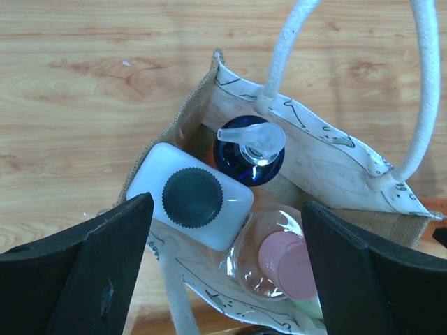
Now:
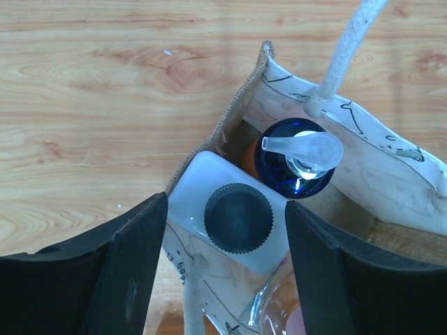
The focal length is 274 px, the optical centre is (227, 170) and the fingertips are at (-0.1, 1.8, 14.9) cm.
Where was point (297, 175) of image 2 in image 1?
[252, 163]
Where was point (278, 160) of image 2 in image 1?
[234, 153]
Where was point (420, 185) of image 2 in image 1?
[356, 169]
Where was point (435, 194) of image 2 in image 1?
[367, 175]
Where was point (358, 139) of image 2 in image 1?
[302, 133]
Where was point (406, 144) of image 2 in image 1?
[339, 133]
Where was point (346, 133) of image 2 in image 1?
[291, 128]
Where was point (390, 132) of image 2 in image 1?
[325, 123]
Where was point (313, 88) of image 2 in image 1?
[258, 88]
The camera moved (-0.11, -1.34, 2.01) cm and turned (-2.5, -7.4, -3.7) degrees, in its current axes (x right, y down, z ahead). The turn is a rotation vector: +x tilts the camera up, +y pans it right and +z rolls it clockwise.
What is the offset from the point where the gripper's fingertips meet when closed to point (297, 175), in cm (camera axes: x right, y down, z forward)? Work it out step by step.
Match in image 1: (252, 163)
Lens distortion: small
With the camera's turn undone = (252, 163) rotated by (2.5, 7.4, 3.7) degrees = (289, 154)
Parallax in y = 154 - 175 = -21 px
Pixels from centre = 154 - 170 = -16 px
Depth = (focal length × move down - pixels from centre × move ahead) / parallax = (274 × (-1.34) - (-16) × 2.01) / (-21) = (-367.16 - (-32.16)) / (-21) = -335 / (-21) = 16.0 cm
Right of the camera = (x - centre x) × depth / focal length = (297 - 227) × 16.0 / 274 = 4.1 cm
Down from the camera = (y - centre y) × depth / focal length = (175 - 170) × 16.0 / 274 = 0.3 cm
Offset = (right, down, depth) - fingertips = (4.1, 0.3, 16.0) - (-0.1, 1.8, 14.9) = (4.2, -1.5, 1.1) cm
Is that point where the fingertips would close? no
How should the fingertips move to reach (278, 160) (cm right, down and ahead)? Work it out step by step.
Match in image 1: (234, 153)
Lens distortion: small
With the camera's turn undone = (234, 153) rotated by (2.5, 7.4, 3.7) degrees = (271, 142)
Parallax in y = 142 - 160 = -18 px
Pixels from centre = 142 - 170 = -28 px
Depth = (focal length × move down - pixels from centre × move ahead) / parallax = (274 × (-1.34) - (-28) × 2.01) / (-18) = (-367.16 - (-56.28)) / (-18) = -310.88 / (-18) = 17.3 cm
Right of the camera = (x - centre x) × depth / focal length = (278 - 227) × 17.3 / 274 = 3.2 cm
Down from the camera = (y - centre y) × depth / focal length = (160 - 170) × 17.3 / 274 = -0.6 cm
Offset = (right, down, depth) - fingertips = (3.2, -0.6, 17.3) - (-0.1, 1.8, 14.9) = (3.3, -2.4, 2.4) cm
Is that point where the fingertips would close? no
